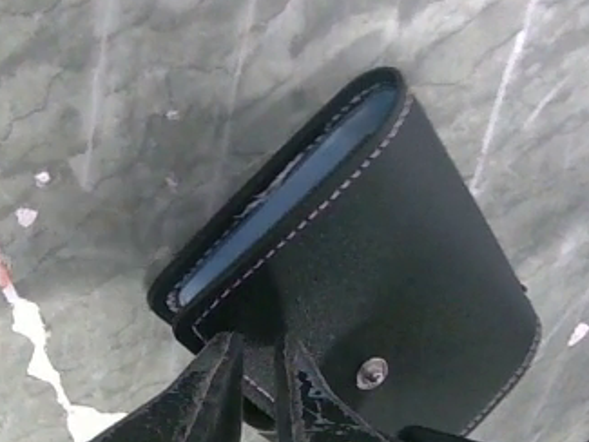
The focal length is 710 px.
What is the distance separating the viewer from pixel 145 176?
0.151 m

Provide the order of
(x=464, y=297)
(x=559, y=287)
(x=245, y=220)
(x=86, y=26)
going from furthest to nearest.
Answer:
(x=559, y=287)
(x=464, y=297)
(x=245, y=220)
(x=86, y=26)

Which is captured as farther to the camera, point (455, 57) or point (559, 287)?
point (559, 287)

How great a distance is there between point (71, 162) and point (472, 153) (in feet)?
0.347

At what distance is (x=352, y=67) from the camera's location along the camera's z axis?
163 mm

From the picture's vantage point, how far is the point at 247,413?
0.569ft

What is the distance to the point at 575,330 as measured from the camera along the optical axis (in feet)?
0.849

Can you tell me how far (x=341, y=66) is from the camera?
0.529 feet

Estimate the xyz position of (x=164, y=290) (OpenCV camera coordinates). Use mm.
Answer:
(-29, 16, 160)

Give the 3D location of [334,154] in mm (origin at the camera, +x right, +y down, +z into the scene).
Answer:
(9, -14, 154)

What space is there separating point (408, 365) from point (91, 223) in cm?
8.7

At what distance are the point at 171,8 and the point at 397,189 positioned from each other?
0.060 meters

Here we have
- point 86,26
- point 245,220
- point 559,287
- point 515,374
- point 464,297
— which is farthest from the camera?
point 559,287

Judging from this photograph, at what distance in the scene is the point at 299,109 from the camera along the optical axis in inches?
6.35

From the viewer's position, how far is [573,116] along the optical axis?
0.675ft

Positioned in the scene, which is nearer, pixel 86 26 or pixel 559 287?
pixel 86 26

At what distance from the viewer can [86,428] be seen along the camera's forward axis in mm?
173

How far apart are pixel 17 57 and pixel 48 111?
0.45 inches

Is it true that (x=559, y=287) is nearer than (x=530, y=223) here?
No

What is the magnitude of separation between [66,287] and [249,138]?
0.169ft

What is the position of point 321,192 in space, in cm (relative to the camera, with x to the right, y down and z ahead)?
(0.6, -0.6, 14.9)

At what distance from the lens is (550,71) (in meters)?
0.193

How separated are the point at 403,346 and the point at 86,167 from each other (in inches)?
3.47
